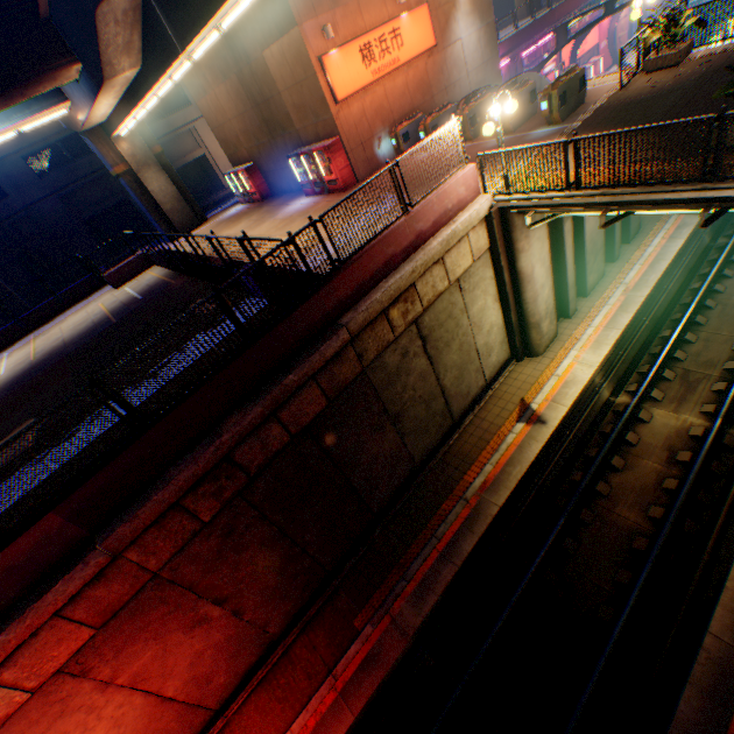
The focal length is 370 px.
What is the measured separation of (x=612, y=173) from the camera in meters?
8.11

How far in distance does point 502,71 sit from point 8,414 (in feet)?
116

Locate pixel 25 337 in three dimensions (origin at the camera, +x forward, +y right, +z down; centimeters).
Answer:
(2165, -1983, -172)

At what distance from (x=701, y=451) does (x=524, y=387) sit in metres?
4.93

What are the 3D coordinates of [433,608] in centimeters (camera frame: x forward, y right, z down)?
(954, 172, 619)

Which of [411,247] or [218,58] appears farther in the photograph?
[218,58]

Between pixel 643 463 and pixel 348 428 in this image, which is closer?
pixel 348 428

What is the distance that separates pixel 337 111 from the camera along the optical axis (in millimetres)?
15643

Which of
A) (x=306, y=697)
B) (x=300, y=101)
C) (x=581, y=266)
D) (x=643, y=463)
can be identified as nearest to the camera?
(x=306, y=697)

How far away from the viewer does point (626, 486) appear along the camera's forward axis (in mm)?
10752

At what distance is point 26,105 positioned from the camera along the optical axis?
52.5 ft

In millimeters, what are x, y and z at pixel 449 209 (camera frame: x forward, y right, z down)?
(10046, 2220, -4253)

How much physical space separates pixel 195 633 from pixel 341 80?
19102 mm

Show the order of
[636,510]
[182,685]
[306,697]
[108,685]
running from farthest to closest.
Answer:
[636,510], [306,697], [182,685], [108,685]

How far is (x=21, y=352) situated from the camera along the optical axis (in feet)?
62.9

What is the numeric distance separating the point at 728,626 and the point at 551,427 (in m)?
5.57

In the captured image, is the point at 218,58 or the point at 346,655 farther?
the point at 218,58

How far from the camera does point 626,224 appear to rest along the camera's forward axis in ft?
52.6

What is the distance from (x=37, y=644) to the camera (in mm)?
6233

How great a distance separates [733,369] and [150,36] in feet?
69.1

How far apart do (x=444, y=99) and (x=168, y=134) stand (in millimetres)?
25654

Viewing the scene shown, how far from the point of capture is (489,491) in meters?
10.9

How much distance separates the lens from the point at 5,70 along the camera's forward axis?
11.9 meters
